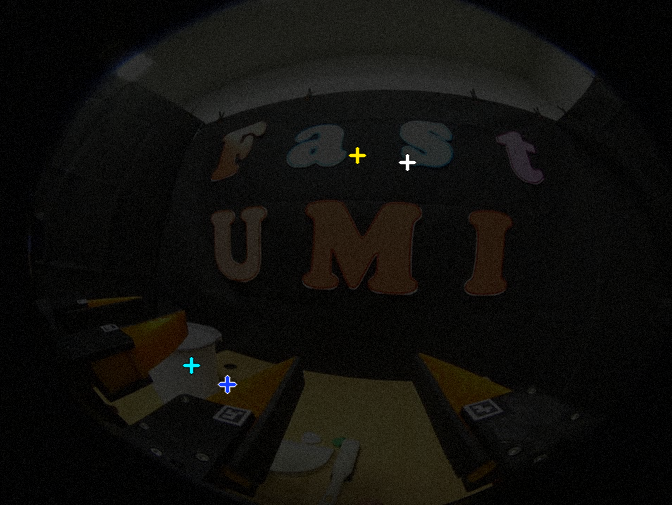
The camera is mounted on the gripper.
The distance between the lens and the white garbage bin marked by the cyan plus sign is 328 mm.
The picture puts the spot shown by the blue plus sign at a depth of 537 mm.
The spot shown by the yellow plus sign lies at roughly 715 mm from the camera.
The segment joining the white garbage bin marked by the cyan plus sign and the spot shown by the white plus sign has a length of 869 mm.
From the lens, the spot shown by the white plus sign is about 668 mm away.
